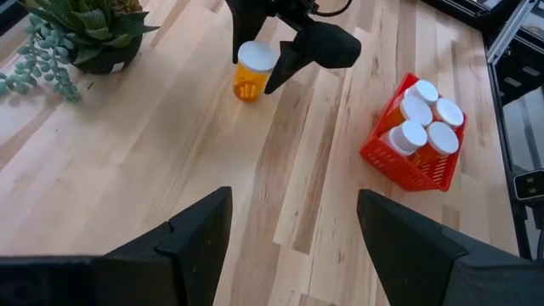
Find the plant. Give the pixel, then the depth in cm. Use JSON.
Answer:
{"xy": [89, 30], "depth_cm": 23.3}

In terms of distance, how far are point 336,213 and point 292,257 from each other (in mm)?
78

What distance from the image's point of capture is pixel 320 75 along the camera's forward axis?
0.43 meters

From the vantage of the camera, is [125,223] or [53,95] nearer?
[125,223]

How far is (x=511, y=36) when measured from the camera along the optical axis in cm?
59.2

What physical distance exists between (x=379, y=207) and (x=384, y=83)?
1.411ft

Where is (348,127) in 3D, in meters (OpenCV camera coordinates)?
(0.107, -0.041, 0.399)

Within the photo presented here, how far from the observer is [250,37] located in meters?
0.33

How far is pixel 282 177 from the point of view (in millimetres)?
334

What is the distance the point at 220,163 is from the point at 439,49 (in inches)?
20.72

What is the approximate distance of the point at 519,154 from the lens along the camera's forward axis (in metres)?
0.48

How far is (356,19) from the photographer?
1.705 ft

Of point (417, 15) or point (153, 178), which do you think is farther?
point (417, 15)

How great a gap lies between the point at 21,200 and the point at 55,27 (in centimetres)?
15.8

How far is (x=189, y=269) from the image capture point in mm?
66

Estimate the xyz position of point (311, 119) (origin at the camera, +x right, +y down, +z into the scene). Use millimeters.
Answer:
(52, -51, 385)

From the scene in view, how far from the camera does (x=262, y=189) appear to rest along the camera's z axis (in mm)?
319

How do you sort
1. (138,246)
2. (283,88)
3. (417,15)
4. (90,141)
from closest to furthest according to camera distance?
(138,246), (90,141), (283,88), (417,15)
